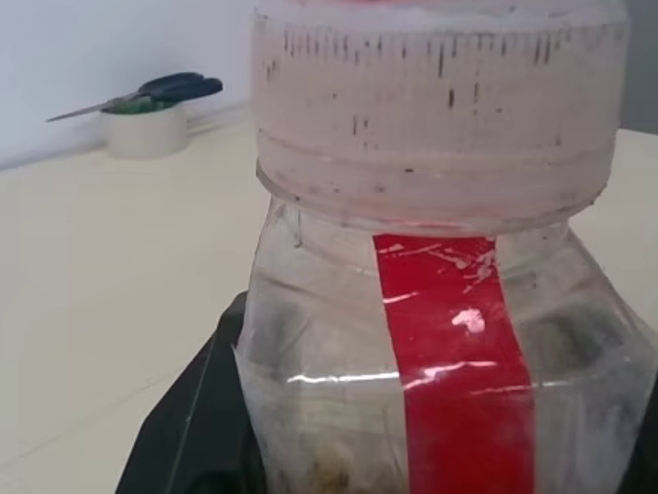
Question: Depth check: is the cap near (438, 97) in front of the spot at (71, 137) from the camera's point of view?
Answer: yes

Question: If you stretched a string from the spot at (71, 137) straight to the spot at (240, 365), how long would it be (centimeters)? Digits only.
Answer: 66.9

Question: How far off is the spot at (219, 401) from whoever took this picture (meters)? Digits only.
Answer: 0.066

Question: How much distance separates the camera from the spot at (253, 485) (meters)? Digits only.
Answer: 0.061

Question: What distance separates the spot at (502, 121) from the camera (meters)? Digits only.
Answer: 0.056

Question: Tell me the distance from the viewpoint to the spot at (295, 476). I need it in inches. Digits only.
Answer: 2.4

